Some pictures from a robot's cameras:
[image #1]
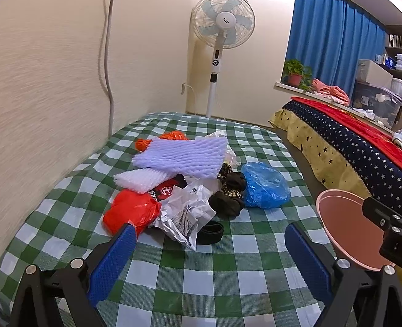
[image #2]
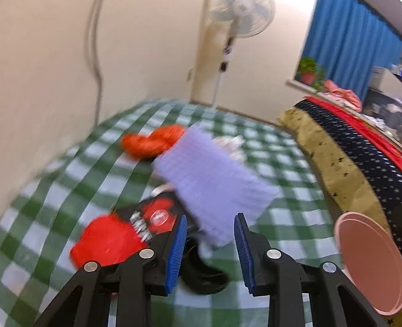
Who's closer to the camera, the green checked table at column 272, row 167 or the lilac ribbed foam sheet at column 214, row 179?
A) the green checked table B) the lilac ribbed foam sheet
B
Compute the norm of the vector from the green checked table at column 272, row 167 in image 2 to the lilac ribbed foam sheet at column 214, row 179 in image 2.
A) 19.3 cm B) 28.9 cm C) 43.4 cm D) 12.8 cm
A
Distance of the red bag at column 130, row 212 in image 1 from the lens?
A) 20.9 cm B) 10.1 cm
A
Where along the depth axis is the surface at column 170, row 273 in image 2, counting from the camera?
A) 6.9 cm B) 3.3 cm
A
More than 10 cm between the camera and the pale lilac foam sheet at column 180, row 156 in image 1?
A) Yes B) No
A
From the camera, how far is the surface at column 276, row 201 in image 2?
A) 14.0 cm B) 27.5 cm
B
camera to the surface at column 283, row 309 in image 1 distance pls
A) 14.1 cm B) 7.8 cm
A
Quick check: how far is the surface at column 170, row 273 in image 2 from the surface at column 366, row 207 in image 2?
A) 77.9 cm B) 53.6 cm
B
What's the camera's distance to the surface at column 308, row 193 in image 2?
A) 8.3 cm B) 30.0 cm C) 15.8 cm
B
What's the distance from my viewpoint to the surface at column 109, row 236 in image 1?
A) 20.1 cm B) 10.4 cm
A
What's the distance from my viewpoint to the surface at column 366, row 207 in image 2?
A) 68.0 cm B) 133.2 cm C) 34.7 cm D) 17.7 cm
C
